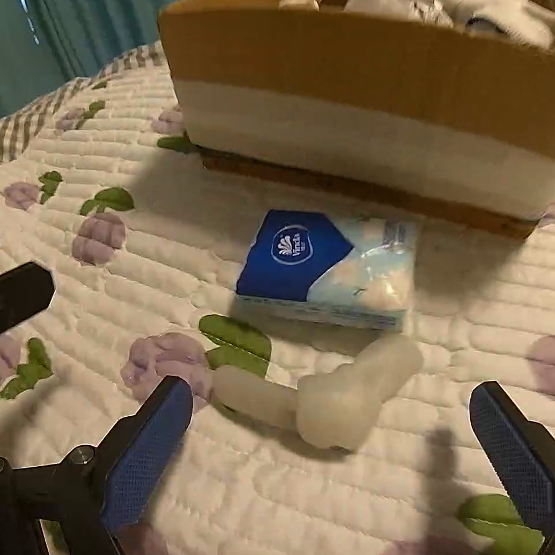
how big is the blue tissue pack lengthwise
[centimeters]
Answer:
7.1cm
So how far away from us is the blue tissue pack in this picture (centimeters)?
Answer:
14.7cm
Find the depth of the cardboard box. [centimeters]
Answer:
13.3cm
